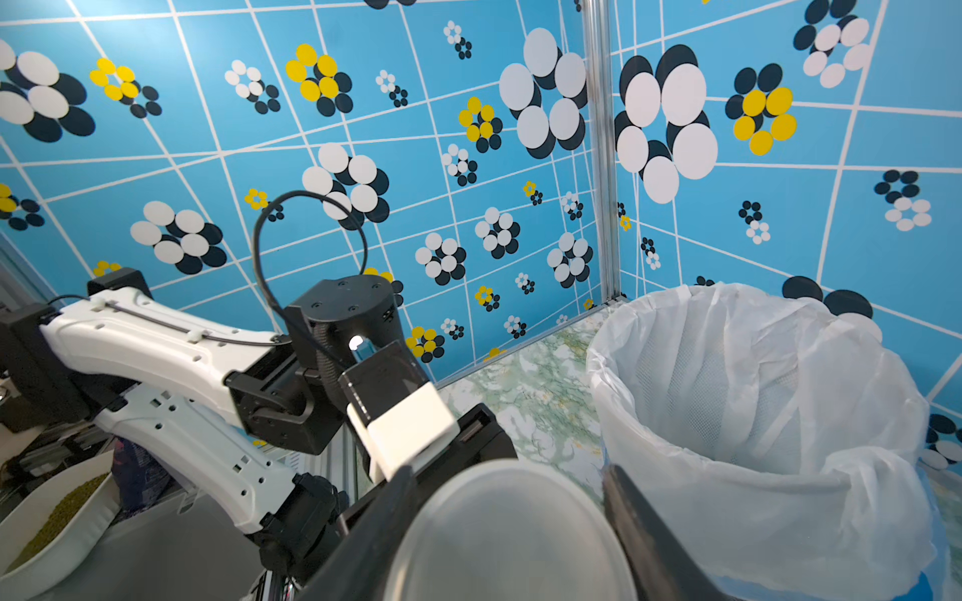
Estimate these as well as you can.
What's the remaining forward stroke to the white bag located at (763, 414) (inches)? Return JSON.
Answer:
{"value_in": 9.3}
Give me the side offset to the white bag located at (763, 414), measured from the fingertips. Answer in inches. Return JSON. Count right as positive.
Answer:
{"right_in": 12.1}
